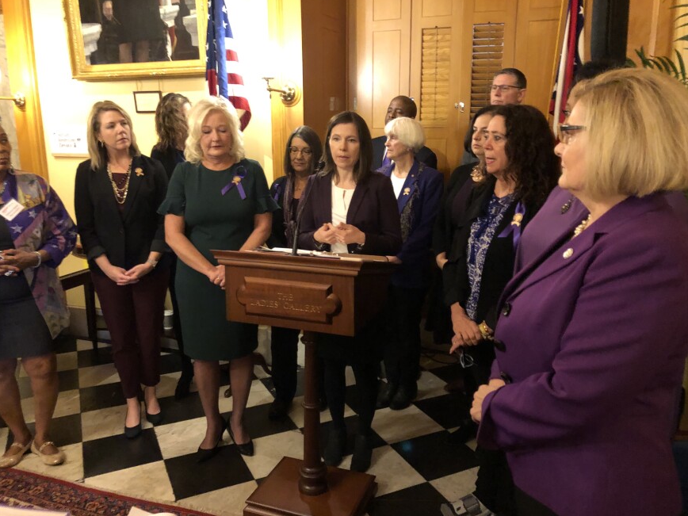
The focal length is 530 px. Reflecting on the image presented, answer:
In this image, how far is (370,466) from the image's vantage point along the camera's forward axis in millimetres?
2475

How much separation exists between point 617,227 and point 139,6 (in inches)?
155

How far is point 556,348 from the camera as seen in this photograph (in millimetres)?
1103

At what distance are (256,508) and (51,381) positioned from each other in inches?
49.6

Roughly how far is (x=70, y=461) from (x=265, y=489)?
1.09 m

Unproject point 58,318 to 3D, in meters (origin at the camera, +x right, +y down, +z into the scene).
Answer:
(-1.35, 0.29, 2.54)

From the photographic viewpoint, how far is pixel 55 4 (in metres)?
4.16

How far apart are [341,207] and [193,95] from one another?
2.17m

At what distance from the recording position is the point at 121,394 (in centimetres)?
330

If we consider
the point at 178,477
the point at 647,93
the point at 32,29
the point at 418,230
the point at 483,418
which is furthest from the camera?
the point at 32,29

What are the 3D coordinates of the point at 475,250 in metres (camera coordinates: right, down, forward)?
(0.53, -0.03, 2.15)

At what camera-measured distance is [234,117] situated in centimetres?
241

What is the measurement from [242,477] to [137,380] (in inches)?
34.4

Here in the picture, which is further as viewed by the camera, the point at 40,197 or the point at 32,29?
the point at 32,29

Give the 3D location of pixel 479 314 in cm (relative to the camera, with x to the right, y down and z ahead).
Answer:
(54, 22, 212)

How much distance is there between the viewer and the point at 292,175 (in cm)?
298

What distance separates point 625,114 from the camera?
985 millimetres

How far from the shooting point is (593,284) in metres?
1.00

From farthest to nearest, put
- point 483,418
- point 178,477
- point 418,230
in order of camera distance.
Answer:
1. point 418,230
2. point 178,477
3. point 483,418

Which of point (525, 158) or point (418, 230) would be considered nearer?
point (525, 158)

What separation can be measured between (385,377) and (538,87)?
237 cm

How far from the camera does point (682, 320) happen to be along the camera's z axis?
0.95 m

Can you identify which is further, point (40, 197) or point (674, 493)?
point (40, 197)
